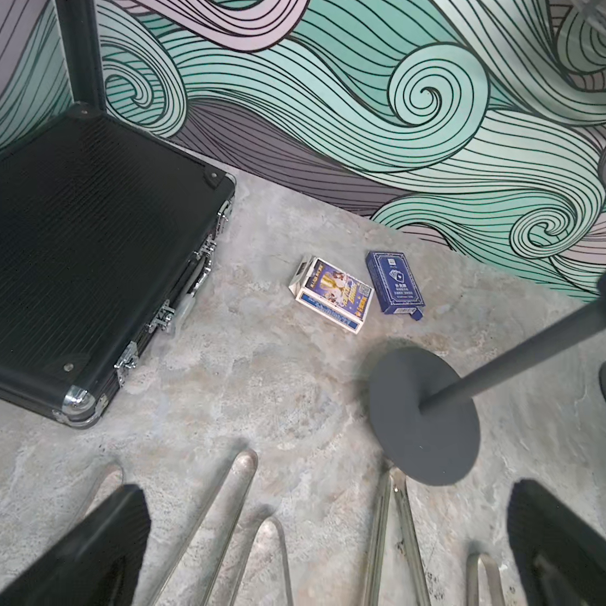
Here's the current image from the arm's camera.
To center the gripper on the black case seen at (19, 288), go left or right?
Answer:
left
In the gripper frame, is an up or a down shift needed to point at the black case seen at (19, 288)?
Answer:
down
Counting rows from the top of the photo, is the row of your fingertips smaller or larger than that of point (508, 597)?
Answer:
smaller
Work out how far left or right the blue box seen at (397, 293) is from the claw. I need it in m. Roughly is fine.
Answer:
right 0.10 meters
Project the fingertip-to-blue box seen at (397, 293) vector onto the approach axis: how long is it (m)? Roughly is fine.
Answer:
0.39 meters
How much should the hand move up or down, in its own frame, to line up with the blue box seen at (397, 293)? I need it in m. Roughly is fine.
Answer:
down 0.15 meters
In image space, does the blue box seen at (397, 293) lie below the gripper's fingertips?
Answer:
no
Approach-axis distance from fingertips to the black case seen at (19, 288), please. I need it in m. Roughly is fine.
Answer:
0.22 meters
